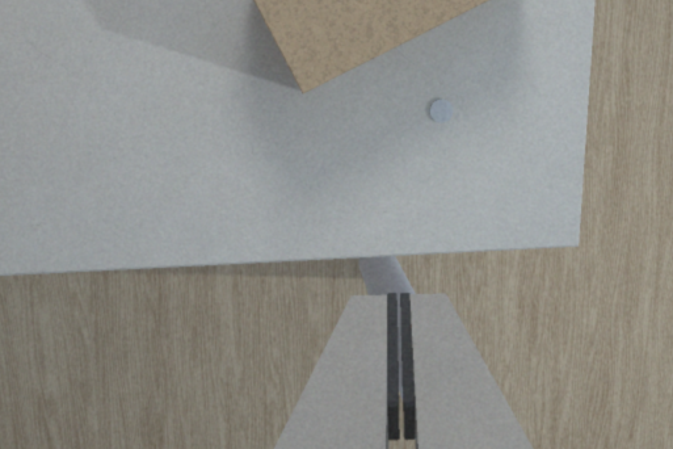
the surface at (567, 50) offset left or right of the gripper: right 13.8 cm
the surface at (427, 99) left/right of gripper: right
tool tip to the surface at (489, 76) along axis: 33.8 cm
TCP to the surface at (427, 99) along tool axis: 32.6 cm
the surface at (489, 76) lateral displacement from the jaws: right 7.5 cm
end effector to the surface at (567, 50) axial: 35.3 cm
